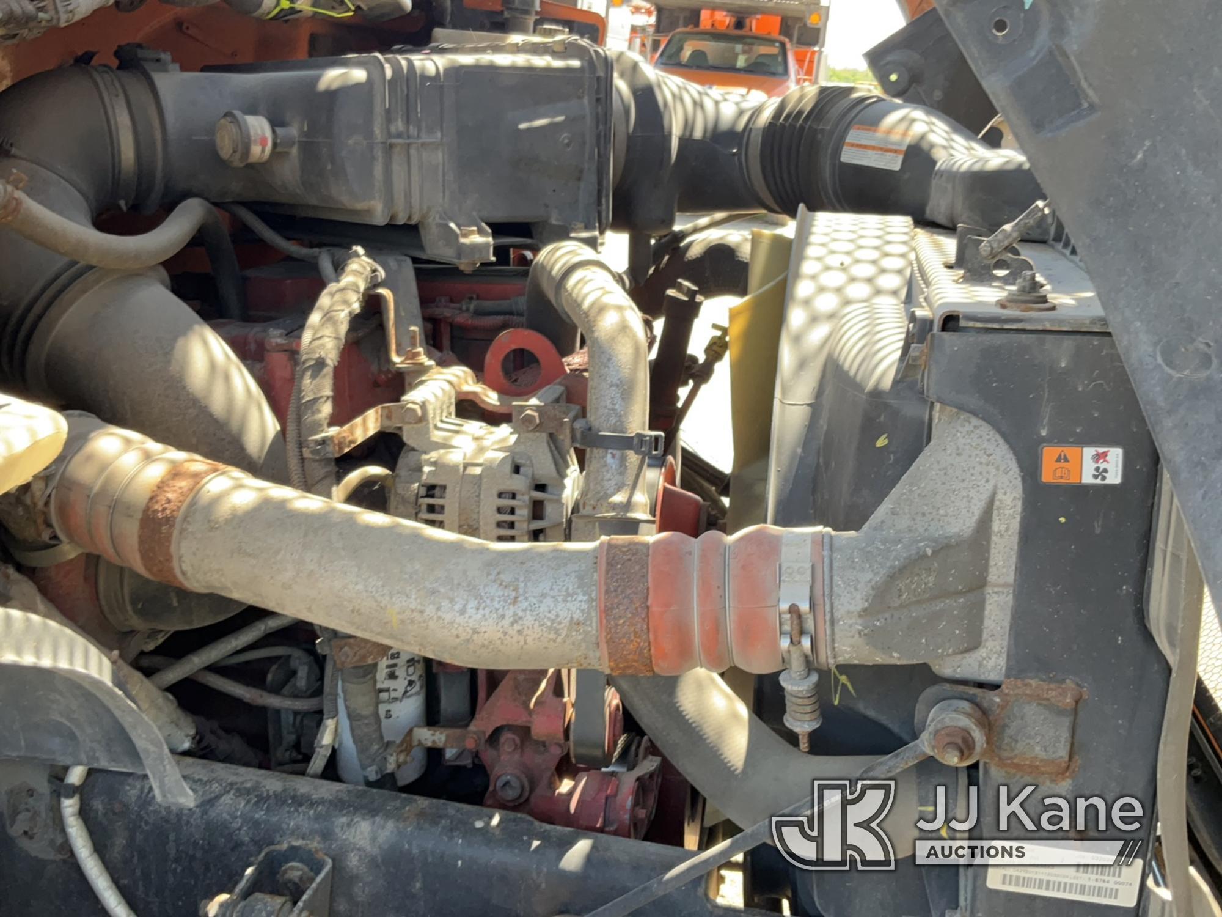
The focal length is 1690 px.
<question>Determine the physical width of the hex bolt at (800, 687).</question>
<answer>0.025 metres</answer>
<question>What would you say the width of the silver metal tube at (324, 556) is?</question>
<answer>0.084 metres</answer>
<question>What's the z-distance of the hose clamp at (795, 587) from the camera?</question>
<answer>1.135 metres</answer>
<question>Quick question, how long is the metal clamp screw at (619, 440)?</question>
<answer>0.075 metres</answer>
<question>The hex bolt at (800, 687) length?</question>
<answer>0.101 metres</answer>
